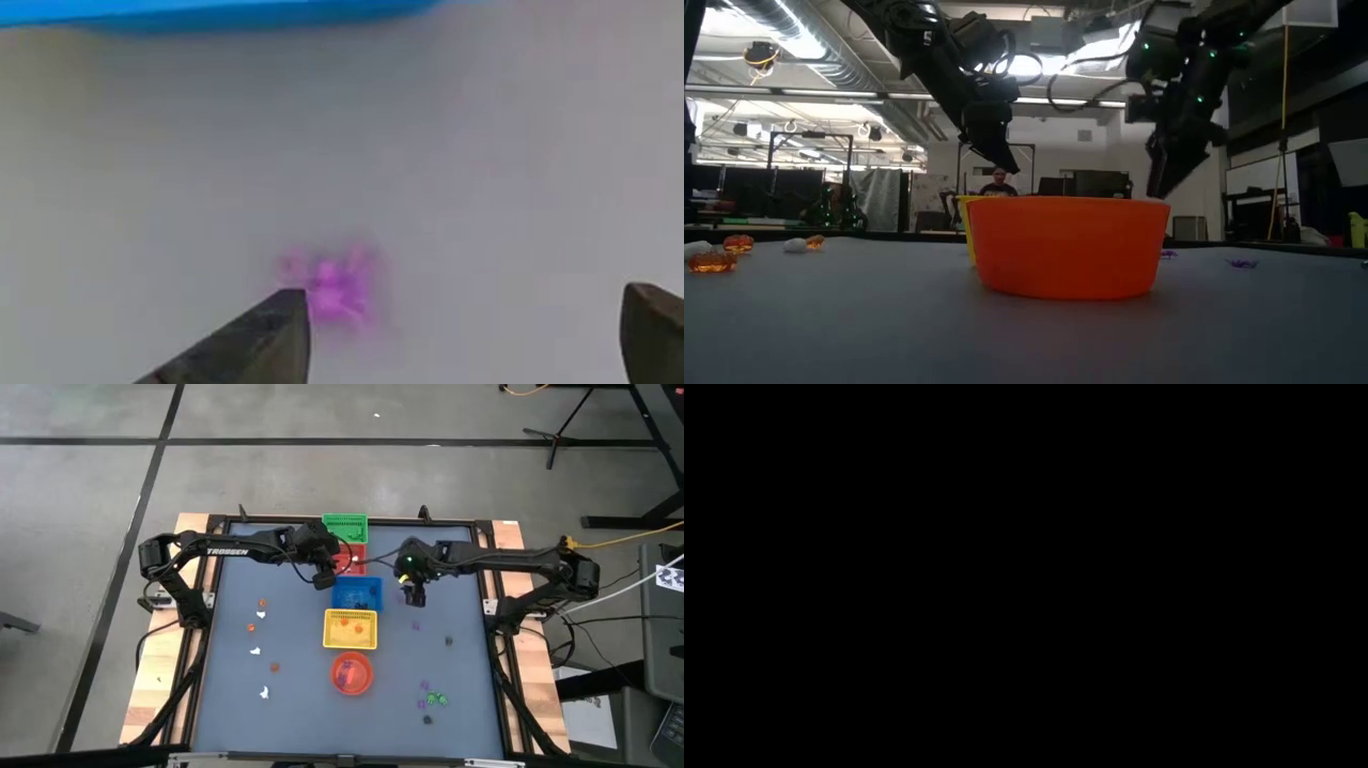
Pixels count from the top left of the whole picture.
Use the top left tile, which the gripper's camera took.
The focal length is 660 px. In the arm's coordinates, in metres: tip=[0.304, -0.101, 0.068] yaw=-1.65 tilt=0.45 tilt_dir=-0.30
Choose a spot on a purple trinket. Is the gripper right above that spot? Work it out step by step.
Purple trinket: pixel (339, 282)
Going straight down, the gripper lands at: (412, 304)
Gap right in the image ≈ -0.020 m
Gap up in the image ≈ 0.006 m
Image right, in the arm's axes = (cos(yaw), sin(yaw)) = (cos(-1.65), sin(-1.65)) = (-0.079, -0.997)
Image up, in the arm's axes = (-sin(yaw), cos(yaw)) = (0.997, -0.079)
Move = gap right · image right + gap up · image up = -0.020 · (-0.079, -0.997) + 0.006 · (0.997, -0.079) = (0.008, 0.019) m
Target = tip + move = (0.304, -0.101) + (0.008, 0.019) = (0.312, -0.082) m
Length of the move = √(0.008² + 0.019²) = 0.021 m
Lined up (within 0.02 m)? 0.021 ≥ 0.02, so no
